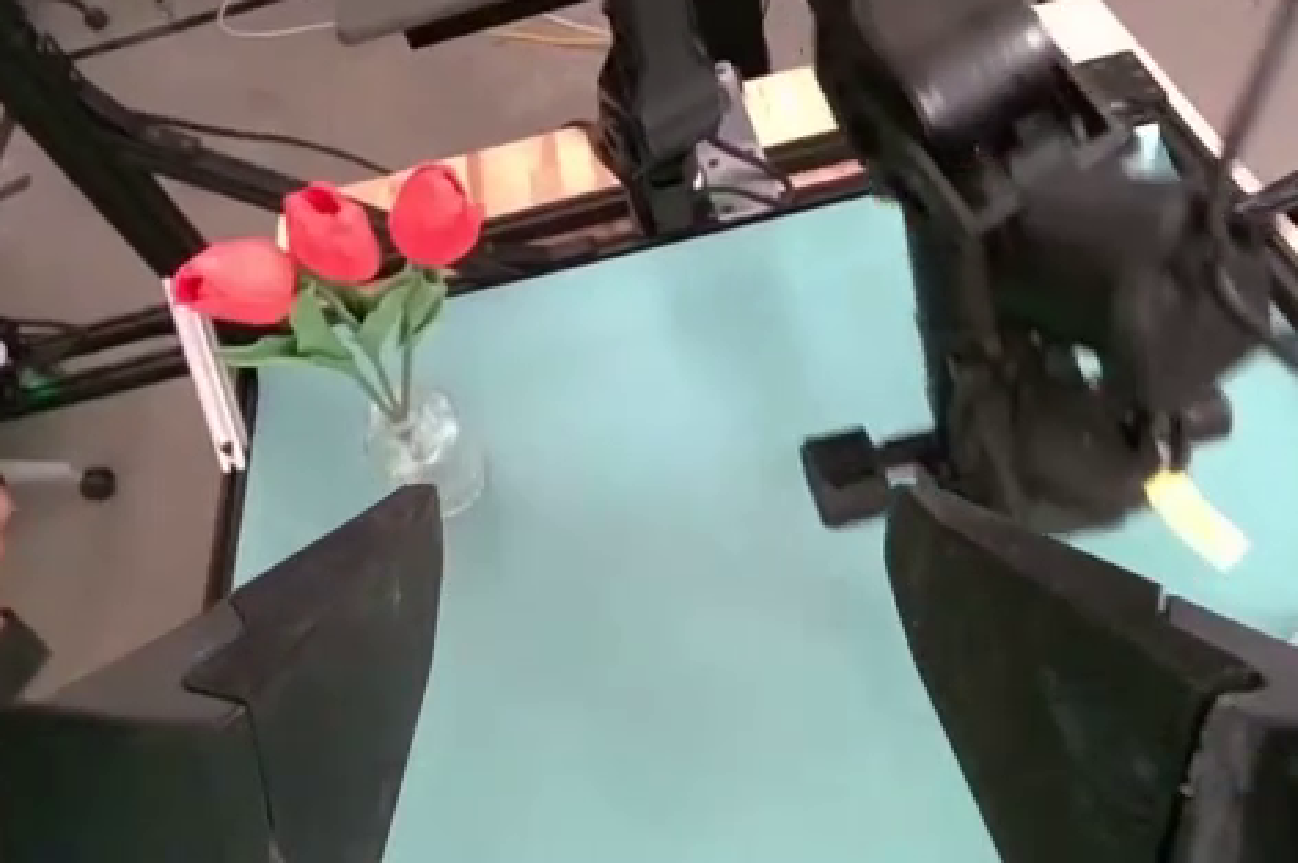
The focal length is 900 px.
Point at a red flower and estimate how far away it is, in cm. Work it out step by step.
Pixel: (438, 218)
Edge pixels: (404, 185), (464, 257)
Span in the image = √((464 - 404)² + (257 - 185)²) = 94 px
True span ≈ 3.5 cm
Distance from the camera = focal length · true span / span in the image = 900 · 3.5 / 94 = 33.5 cm
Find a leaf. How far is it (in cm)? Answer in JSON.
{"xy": [391, 303], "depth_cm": 39.6}
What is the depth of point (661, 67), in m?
0.557
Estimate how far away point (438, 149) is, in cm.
224.1
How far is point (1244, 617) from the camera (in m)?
0.475
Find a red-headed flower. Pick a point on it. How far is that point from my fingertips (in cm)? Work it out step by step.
Where the fingertips would meet: at (687, 522), depth ≈ 10.9 cm
Red-headed flower: at (237, 276), depth ≈ 33.4 cm
Ahead = object depth - fingertip depth = 33.4 - 10.9 = 22.5 cm
Right of the fingertips ≈ -14.7 cm
Down from the fingertips ≈ -5.4 cm
Distance = √(ahead² + right² + down²) = √(22.5² + (-14.7)² + (-5.4)²) = 27.4 cm
